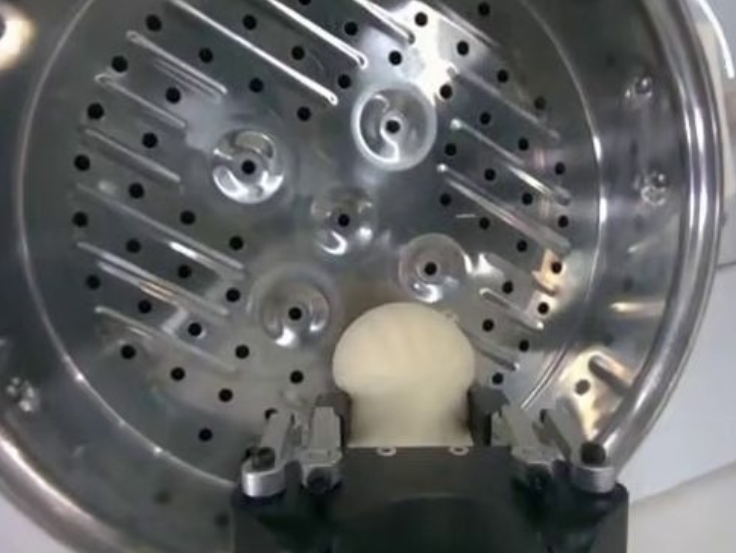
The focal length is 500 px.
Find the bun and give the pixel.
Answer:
[401, 372]

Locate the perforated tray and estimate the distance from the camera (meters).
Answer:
(263, 164), 0.237 meters

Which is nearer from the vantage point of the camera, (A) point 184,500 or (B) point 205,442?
(A) point 184,500

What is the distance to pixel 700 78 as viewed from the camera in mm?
190

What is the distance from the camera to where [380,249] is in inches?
9.76

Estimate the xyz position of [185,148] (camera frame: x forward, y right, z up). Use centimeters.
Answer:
(23.0, -8.2, 5.8)

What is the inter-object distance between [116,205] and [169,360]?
75 mm

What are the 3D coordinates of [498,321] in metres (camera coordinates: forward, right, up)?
(0.258, 0.068, -0.023)

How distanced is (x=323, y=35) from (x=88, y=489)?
0.214 metres

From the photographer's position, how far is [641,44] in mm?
204

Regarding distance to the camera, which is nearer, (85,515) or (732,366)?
(85,515)

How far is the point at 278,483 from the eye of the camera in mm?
143

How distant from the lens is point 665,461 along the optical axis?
0.462m

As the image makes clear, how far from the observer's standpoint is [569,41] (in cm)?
23.9

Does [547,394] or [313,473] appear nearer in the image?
[313,473]

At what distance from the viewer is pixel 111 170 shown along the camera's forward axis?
8.91 inches

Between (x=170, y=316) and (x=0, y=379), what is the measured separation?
6.9 centimetres

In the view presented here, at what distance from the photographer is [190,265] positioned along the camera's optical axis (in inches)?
9.32

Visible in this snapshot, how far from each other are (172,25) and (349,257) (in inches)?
5.08
